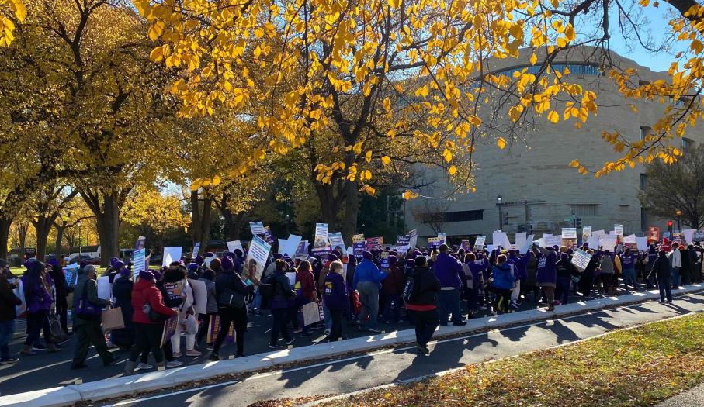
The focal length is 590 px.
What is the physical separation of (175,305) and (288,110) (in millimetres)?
4192

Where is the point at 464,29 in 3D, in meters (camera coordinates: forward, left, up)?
(7.62, -1.44, 2.24)

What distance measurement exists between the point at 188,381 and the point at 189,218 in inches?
1797

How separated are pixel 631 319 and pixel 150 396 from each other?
1153 cm

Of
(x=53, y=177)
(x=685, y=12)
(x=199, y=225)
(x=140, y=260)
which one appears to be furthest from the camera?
(x=199, y=225)

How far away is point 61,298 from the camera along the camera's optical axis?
41.5 feet

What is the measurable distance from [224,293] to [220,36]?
505cm

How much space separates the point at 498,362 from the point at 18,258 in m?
63.6

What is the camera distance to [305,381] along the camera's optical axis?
28.2ft

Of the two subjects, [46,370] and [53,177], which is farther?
[53,177]

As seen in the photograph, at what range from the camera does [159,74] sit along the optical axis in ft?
61.3

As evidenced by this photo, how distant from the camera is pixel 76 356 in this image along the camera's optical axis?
31.9 ft

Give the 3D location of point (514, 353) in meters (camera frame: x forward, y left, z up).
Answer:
(10.48, -2.86, -2.66)

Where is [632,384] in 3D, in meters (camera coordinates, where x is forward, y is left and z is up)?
(7.27, -3.44, -2.21)

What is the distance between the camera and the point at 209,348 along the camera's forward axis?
444 inches

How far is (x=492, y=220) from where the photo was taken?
6997cm

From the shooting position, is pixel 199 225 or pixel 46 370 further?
pixel 199 225

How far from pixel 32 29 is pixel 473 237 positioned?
194 feet

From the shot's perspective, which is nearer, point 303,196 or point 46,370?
point 46,370

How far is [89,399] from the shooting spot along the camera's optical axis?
777cm

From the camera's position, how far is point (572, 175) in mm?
66884

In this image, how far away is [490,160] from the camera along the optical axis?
233 ft

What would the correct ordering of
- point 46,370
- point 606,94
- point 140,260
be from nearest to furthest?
1. point 46,370
2. point 140,260
3. point 606,94
